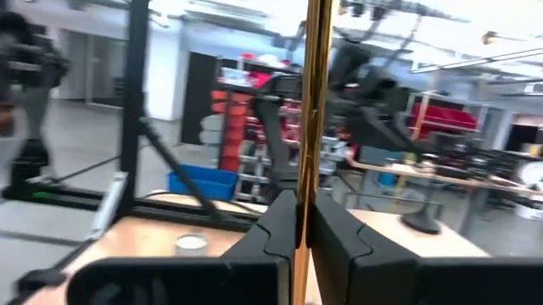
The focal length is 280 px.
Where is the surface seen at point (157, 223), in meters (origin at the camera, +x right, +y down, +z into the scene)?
(-0.274, 0.164, 0.647)

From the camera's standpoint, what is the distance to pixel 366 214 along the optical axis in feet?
1.687

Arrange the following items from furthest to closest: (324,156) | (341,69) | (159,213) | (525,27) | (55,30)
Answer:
(55,30)
(525,27)
(324,156)
(159,213)
(341,69)

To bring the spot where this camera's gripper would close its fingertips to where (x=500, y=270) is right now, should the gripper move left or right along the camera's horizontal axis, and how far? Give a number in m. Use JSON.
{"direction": "right", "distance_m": 0.018}

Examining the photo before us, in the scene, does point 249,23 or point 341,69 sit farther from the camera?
point 249,23

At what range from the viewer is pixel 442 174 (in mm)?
2377

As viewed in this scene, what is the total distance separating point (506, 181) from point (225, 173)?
2.625 m

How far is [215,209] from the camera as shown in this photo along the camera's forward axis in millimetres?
658

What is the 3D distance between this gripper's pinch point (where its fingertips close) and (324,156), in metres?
2.184

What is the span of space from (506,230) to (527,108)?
2.207 meters

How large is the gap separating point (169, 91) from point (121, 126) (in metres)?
4.599

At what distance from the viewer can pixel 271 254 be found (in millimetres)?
58

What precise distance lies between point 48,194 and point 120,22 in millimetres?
4816

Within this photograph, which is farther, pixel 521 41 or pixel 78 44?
pixel 78 44

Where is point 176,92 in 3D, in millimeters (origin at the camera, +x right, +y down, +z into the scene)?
(-1696, -1085, 4830)

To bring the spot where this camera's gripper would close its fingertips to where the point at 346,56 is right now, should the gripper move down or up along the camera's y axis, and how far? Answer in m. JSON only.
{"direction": "up", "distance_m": 0.187}

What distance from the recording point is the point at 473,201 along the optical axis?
2.569 m

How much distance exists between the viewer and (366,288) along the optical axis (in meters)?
0.051

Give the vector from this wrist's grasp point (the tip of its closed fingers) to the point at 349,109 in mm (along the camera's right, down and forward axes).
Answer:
(105, -85, 301)

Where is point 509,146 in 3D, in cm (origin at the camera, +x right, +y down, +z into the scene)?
(373.6, -11.3, 428.3)

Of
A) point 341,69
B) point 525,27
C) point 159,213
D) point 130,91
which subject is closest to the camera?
point 341,69

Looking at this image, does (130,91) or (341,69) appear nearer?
(341,69)

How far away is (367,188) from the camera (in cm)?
263.3

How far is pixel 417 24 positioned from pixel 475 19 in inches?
29.69

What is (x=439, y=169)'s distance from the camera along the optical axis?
96.87 inches

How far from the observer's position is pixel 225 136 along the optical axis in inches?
105.02

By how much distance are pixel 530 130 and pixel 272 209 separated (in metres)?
5.590
